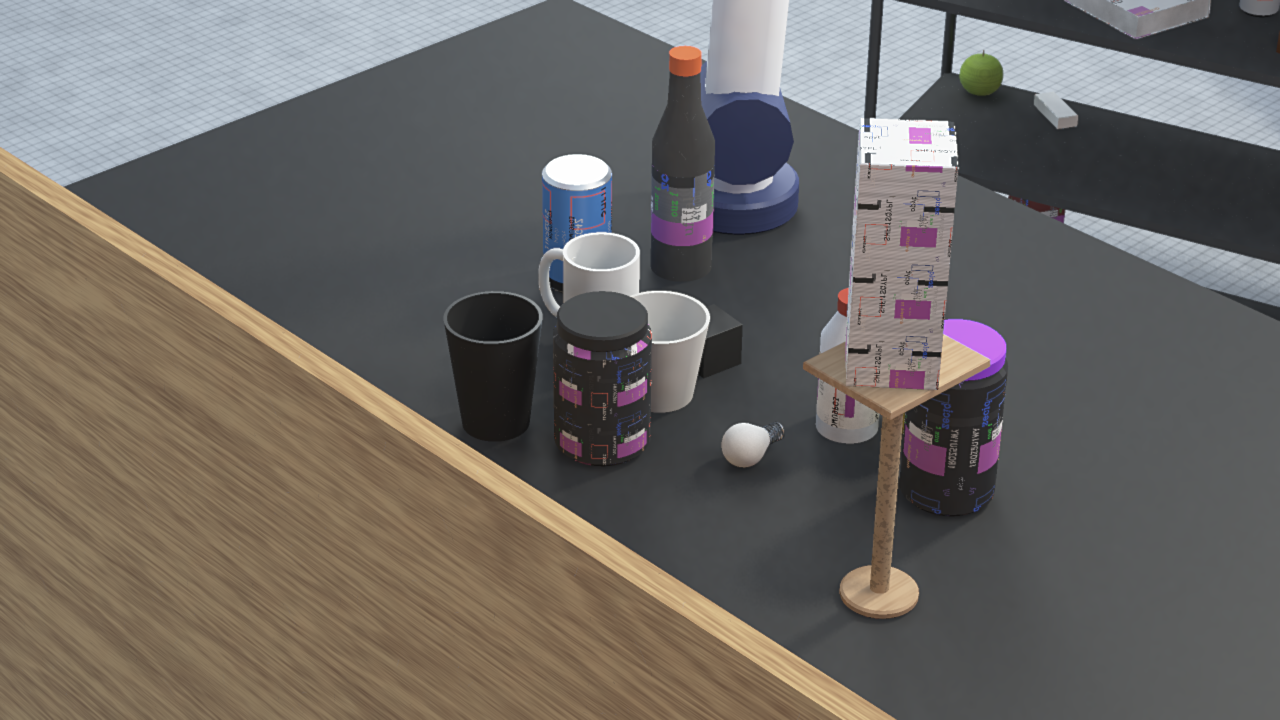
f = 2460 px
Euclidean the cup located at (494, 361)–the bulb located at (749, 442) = 0.23 m
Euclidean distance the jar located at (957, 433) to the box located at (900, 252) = 0.30 m
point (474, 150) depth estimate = 2.61 m
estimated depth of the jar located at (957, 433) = 2.02 m
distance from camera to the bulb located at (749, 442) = 2.11 m
